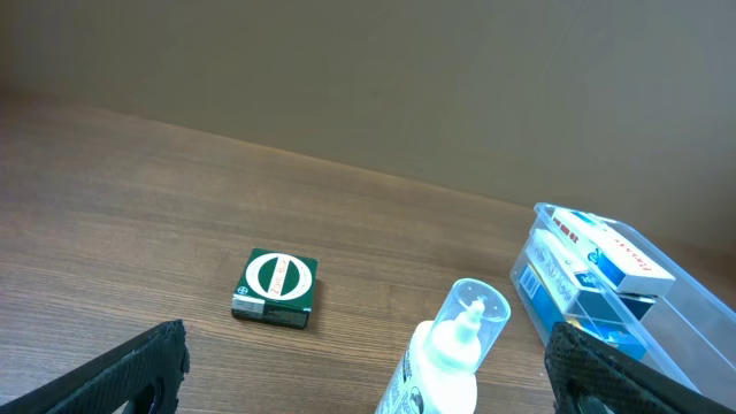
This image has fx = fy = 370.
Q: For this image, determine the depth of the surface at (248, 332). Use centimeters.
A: 29.4 cm or so.
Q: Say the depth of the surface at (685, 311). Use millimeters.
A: Approximately 360 mm.
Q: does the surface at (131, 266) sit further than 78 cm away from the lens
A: nope
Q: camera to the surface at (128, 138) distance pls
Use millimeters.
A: It's 504 mm away.
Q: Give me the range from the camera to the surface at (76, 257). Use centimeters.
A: About 31.1 cm from the camera.
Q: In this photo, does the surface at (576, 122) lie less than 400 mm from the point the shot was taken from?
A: nope
